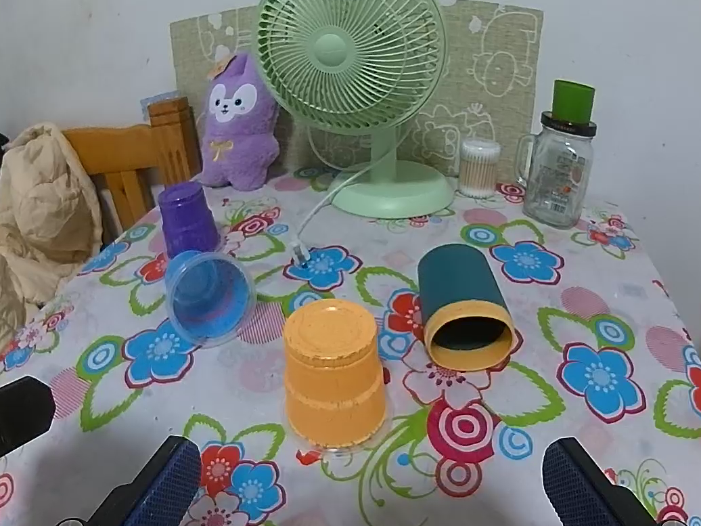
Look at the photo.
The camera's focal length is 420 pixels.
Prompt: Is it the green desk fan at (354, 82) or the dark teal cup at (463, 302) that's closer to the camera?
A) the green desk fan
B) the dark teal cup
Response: B) the dark teal cup

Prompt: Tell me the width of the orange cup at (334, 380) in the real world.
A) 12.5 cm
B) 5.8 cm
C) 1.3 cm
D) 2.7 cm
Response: B) 5.8 cm

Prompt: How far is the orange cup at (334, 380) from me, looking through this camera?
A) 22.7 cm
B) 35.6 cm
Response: A) 22.7 cm

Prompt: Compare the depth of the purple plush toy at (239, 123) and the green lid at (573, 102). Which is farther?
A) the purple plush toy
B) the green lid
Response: A) the purple plush toy

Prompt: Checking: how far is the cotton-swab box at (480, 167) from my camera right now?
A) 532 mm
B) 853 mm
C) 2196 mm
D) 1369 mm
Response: A) 532 mm

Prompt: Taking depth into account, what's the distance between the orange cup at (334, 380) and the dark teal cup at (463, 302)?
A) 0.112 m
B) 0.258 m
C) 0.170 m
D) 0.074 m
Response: A) 0.112 m

